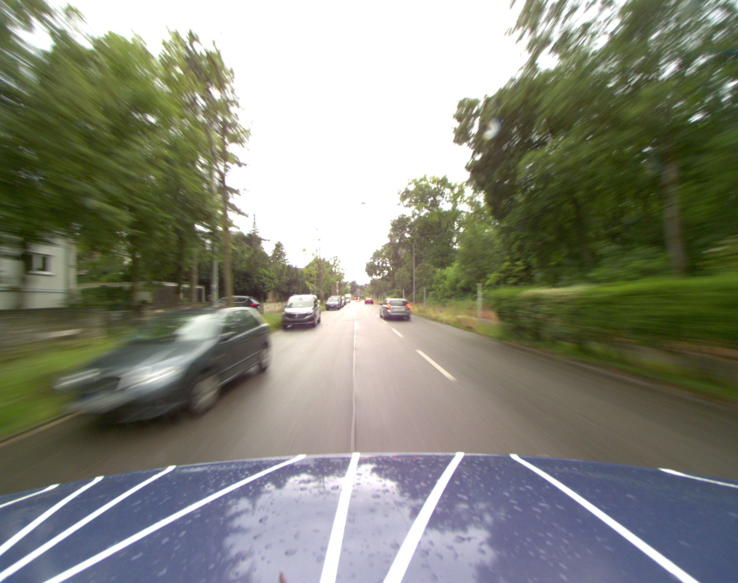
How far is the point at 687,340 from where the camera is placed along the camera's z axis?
4.83 metres

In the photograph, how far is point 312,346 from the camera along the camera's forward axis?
10.6 m

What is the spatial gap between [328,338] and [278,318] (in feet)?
16.8

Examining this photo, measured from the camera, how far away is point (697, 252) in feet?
49.5

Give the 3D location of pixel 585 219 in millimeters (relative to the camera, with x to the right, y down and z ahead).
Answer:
(13523, -4485, 20075)

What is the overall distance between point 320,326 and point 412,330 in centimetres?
560

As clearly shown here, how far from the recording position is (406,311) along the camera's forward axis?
1823cm

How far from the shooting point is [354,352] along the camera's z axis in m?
9.24

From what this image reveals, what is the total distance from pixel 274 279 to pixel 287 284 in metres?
6.47

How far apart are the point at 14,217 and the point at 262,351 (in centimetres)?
819

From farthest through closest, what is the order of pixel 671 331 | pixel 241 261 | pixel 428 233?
pixel 428 233 > pixel 241 261 > pixel 671 331

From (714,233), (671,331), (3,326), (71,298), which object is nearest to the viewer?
(671,331)

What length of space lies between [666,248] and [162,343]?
72.2 feet

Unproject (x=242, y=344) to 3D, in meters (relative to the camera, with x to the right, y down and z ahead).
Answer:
(-2.32, 0.97, 5.48)

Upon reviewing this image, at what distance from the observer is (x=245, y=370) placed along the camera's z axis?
17.9 feet

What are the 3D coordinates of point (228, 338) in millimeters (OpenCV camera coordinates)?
(-2704, 897, 5757)

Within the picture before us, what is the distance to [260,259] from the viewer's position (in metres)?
27.9

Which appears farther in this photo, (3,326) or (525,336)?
(525,336)

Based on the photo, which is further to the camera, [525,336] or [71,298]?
[71,298]

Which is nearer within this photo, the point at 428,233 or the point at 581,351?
the point at 581,351

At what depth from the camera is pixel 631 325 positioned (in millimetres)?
5673

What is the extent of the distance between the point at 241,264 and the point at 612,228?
32.0 m

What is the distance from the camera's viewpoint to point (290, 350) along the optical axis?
985cm
